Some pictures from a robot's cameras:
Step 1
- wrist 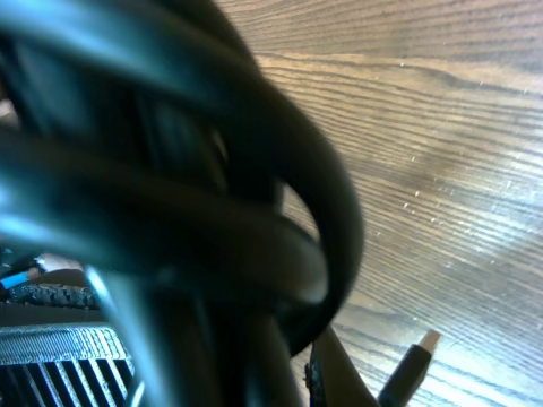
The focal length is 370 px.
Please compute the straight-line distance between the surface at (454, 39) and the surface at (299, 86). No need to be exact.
Approximately 5 in

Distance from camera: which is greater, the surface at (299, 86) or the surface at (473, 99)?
The surface at (299, 86)

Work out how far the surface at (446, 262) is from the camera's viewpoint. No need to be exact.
Approximately 8 in

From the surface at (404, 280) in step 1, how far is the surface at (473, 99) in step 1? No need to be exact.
Approximately 5 in

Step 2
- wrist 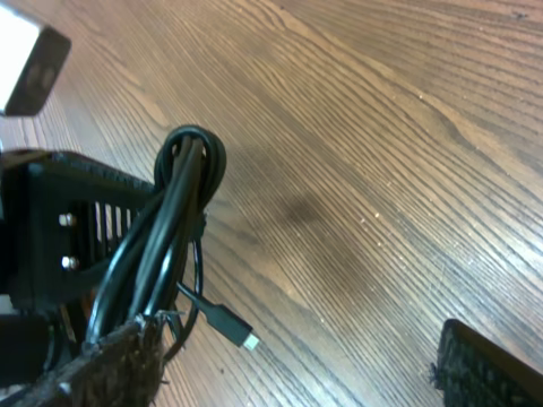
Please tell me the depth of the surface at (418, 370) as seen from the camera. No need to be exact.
Approximately 8 in

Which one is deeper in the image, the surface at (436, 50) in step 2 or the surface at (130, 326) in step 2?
The surface at (436, 50) in step 2

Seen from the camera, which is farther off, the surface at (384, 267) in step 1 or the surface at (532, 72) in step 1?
The surface at (384, 267) in step 1

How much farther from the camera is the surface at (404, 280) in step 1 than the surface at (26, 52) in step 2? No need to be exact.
3 in

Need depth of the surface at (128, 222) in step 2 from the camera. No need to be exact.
Approximately 7 in

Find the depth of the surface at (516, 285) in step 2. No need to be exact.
Approximately 7 in

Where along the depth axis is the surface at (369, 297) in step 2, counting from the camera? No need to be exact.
Approximately 9 in

